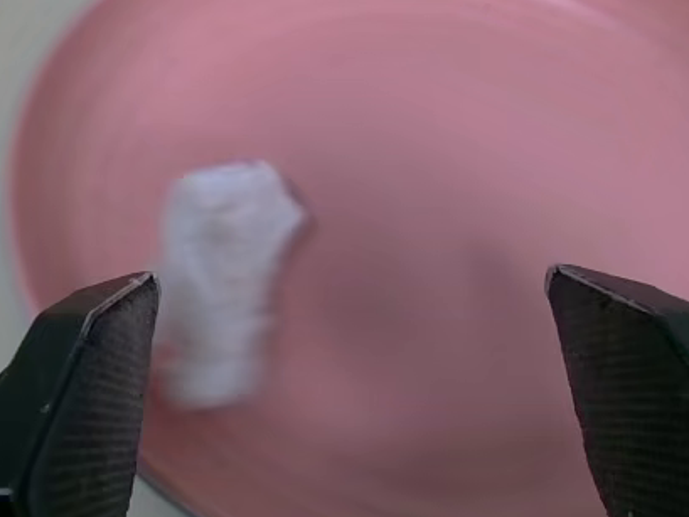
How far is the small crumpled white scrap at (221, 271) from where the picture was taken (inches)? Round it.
Maybe 6 inches.
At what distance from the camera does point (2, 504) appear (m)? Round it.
Somewhere near 0.05 metres.
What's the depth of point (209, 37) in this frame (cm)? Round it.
Roughly 20 centimetres.
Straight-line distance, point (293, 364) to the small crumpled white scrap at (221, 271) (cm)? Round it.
The distance is about 3 centimetres.
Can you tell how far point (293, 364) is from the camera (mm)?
Somewhere near 140 millimetres.
